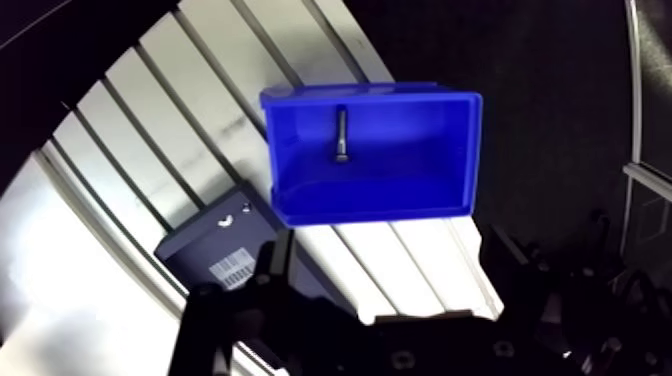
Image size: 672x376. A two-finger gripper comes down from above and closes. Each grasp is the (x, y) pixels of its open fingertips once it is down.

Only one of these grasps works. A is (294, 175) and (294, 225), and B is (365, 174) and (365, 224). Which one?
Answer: B

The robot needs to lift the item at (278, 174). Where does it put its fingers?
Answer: [[384, 227], [388, 135]]

